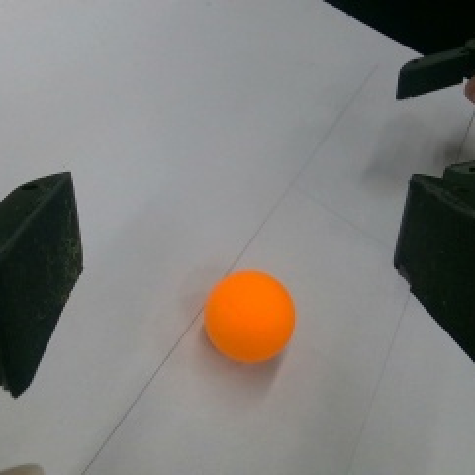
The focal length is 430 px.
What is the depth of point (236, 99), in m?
0.31
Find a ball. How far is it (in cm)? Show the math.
Position in the image: (248, 317)
Endpoints: (250, 270), (250, 363)
Size in the image = 363 - 270 = 93 px
Physical size ≈ 3.9 cm
Depth = focal length * physical size / size in the image = 430 * 3.9 / 93 = 18.0 cm
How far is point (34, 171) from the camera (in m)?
0.23
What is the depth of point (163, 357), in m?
0.19
